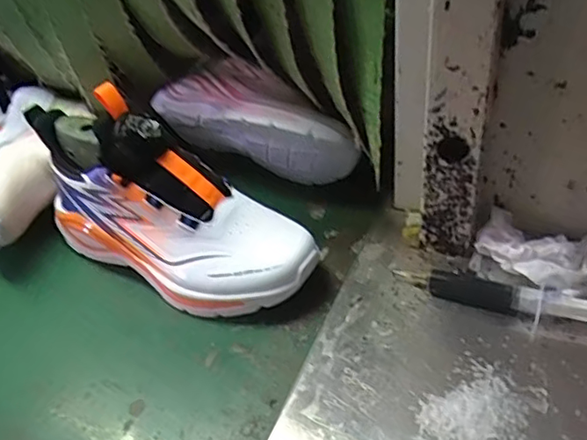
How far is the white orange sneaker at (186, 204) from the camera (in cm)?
48.7
